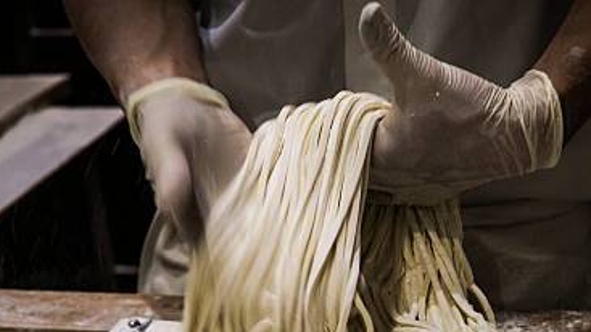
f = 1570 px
The white latex glove @ (187, 147) is roughly 0.1 meters across.
In this image, the depth of the white latex glove @ (187, 147) is roughly 1.3 meters.
